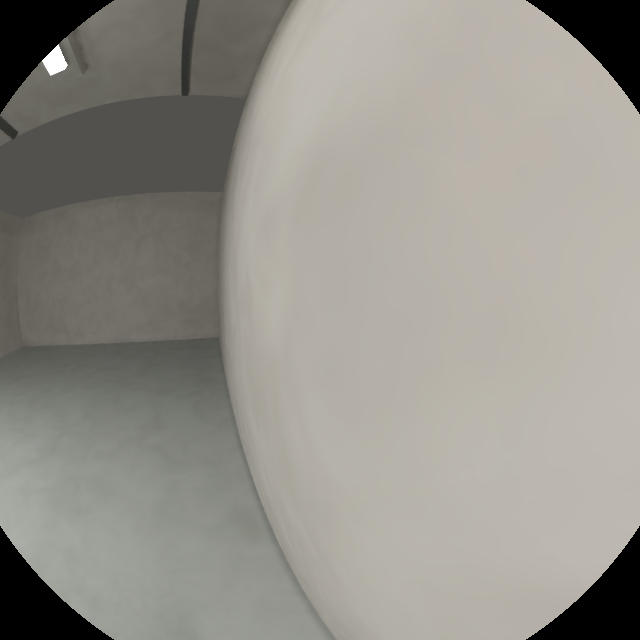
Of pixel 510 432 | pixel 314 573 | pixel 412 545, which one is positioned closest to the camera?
pixel 510 432

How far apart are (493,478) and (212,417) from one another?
7.580 feet

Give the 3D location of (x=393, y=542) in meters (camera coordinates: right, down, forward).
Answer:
(0.061, 0.184, 0.119)

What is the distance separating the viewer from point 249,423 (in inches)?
33.45

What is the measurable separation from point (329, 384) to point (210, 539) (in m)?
1.337

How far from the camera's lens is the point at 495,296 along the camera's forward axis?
75 mm

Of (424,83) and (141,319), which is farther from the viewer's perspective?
(141,319)

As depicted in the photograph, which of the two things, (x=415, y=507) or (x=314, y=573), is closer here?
(x=415, y=507)

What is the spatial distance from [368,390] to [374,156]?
169mm

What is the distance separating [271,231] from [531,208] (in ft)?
1.243

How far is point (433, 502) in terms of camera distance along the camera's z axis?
95 millimetres

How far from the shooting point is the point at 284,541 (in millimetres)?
593

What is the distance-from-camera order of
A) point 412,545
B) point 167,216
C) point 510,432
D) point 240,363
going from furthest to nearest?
1. point 167,216
2. point 240,363
3. point 412,545
4. point 510,432

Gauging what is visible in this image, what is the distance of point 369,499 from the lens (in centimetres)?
15.2

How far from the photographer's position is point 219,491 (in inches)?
42.24

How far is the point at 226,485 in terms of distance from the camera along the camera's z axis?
1.137 metres

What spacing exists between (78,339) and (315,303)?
6.315 m

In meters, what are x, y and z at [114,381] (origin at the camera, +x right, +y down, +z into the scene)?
(-2.792, 0.835, 2.148)

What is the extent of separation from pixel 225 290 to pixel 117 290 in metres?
4.126

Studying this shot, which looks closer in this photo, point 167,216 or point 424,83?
point 424,83

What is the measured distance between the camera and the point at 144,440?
134.4cm

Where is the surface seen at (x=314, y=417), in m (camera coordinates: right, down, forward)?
(-0.006, 0.111, 0.246)

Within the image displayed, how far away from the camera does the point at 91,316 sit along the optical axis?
330.2 cm
